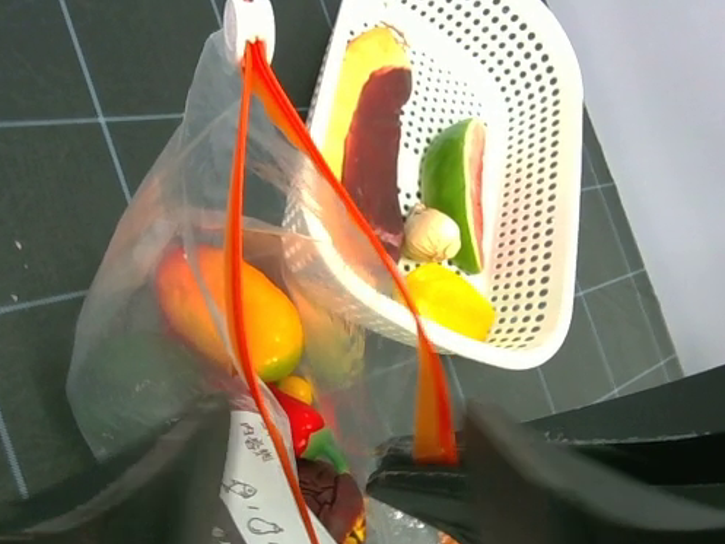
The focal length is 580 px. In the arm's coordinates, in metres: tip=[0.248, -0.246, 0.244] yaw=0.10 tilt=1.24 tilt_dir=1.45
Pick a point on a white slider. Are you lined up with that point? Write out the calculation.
White slider: at (248, 21)
Spot straight below the gripper: (142, 467)
Error right in the image ≈ -0.042 m (as if seen from straight overhead; perspective puts the point's pixel right of the landing spot)
Error up in the image ≈ 0.083 m
Image right, in the arm's axes = (cos(yaw), sin(yaw)) = (cos(0.10), sin(0.10)) = (0.995, 0.100)
Image up, in the arm's axes = (-sin(yaw), cos(yaw)) = (-0.100, 0.995)
Move = error right * image right + error up * image up = -0.042 * (0.995, 0.100) + 0.083 * (-0.100, 0.995) = (-0.050, 0.078) m
Goal = tip + move = (0.248, -0.246) + (-0.050, 0.078) = (0.198, -0.168) m
Length of the move = sqrt((-0.050)^2 + 0.078^2) = 0.093 m
Lined up (within 0.02 m)? 0.093 >= 0.02, so no
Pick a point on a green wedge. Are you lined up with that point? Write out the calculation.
Green wedge: at (448, 177)
Spot straight below the gripper: (142, 467)
Error right in the image ≈ 0.209 m
Error up in the image ≈ 0.240 m
Image right, in the arm's axes = (cos(yaw), sin(yaw)) = (cos(0.10), sin(0.10)) = (0.995, 0.100)
Image up, in the arm's axes = (-sin(yaw), cos(yaw)) = (-0.100, 0.995)
Move = error right * image right + error up * image up = 0.209 * (0.995, 0.100) + 0.240 * (-0.100, 0.995) = (0.184, 0.260) m
Goal = tip + move = (0.248, -0.246) + (0.184, 0.260) = (0.432, 0.014) m
Length of the move = sqrt(0.184^2 + 0.260^2) = 0.319 m
Lined up (within 0.02 m)? 0.319 >= 0.02, so no
